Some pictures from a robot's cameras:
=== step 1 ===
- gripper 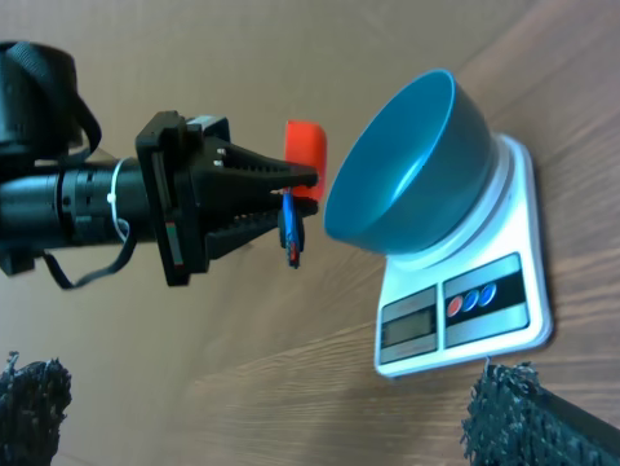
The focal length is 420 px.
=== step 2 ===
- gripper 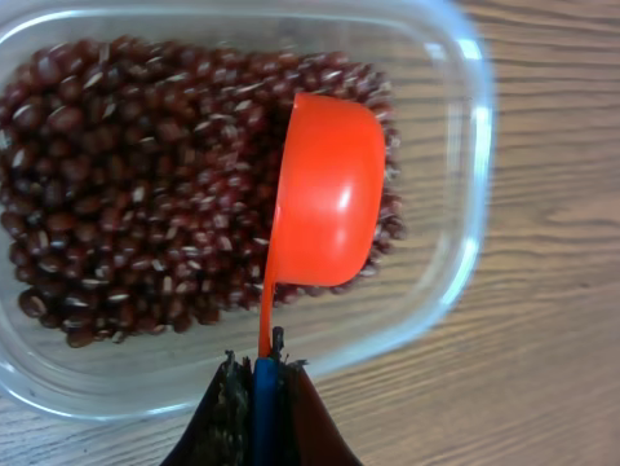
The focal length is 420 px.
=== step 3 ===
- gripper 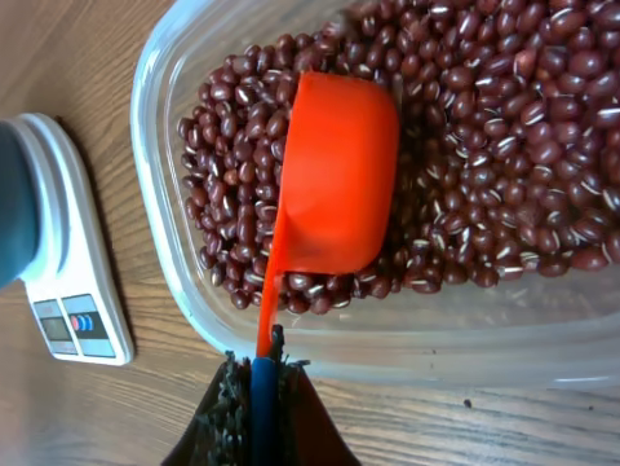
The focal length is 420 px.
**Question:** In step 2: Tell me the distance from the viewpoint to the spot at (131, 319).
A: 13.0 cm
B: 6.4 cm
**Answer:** A

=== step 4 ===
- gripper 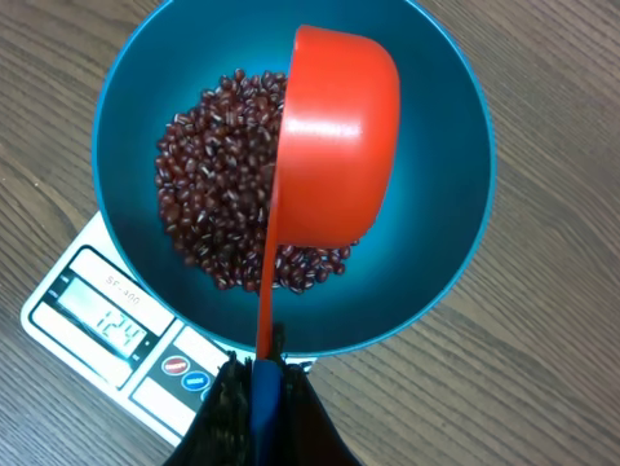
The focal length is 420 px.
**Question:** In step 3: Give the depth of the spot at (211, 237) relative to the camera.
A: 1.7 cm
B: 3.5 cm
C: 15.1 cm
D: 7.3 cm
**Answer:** C

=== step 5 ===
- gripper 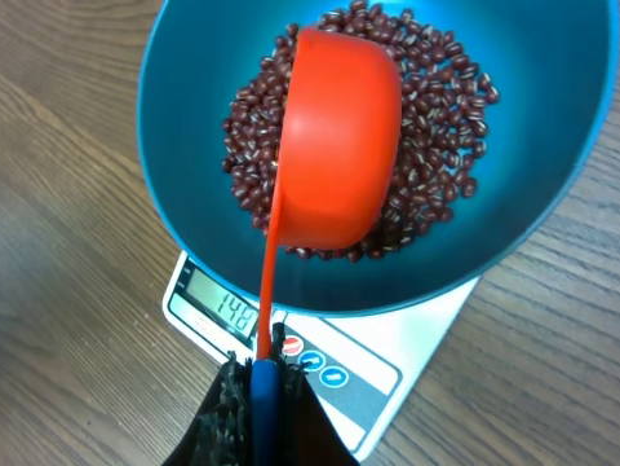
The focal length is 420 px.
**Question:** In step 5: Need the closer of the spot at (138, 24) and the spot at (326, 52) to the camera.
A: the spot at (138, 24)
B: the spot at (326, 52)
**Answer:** B

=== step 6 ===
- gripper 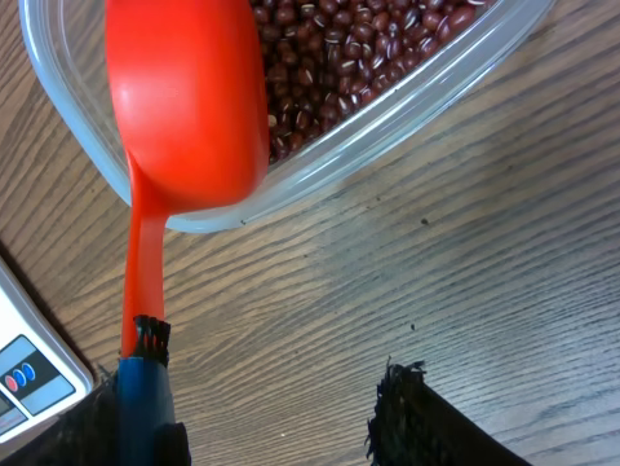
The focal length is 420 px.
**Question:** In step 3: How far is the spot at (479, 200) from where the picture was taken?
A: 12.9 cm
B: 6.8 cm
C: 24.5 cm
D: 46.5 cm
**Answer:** A

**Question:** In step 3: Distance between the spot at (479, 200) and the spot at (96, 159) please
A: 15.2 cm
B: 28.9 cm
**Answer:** B

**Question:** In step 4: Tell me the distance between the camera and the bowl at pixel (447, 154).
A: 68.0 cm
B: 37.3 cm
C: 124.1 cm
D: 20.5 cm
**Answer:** D

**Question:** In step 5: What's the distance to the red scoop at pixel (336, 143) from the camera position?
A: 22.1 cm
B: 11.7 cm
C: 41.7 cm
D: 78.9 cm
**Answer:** B

